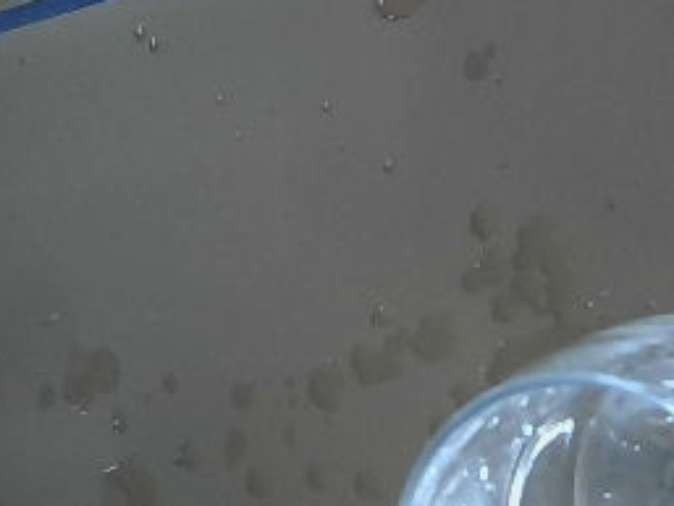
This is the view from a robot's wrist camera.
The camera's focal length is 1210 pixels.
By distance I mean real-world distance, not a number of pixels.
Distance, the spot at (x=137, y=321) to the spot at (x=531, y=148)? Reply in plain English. A string stretched from the spot at (x=137, y=321) to the spot at (x=531, y=148) would measure 0.178 m.
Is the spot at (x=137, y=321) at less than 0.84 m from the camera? yes
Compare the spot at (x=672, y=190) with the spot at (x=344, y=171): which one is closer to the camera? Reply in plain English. Comparing how far the spot at (x=672, y=190) and the spot at (x=344, y=171) are from the camera, the nearer is the spot at (x=672, y=190).
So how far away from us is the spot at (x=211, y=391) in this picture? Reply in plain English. The spot at (x=211, y=391) lies at roughly 0.458 m from the camera.
